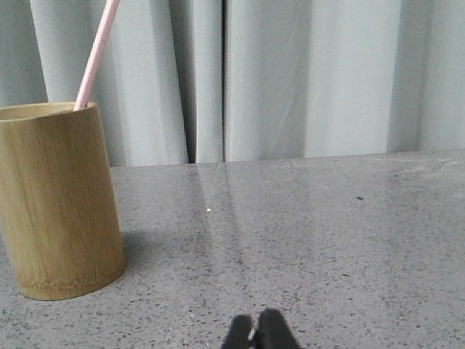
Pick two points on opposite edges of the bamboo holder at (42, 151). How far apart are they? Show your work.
Actual size ≈ 14.7 cm
Edge pixels: (32, 105), (71, 297)
Apparent size = √((71 − 32)² + (297 − 105)²) = 196 px
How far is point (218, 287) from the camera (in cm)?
34.3
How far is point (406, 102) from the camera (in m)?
0.675
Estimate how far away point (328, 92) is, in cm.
67.8
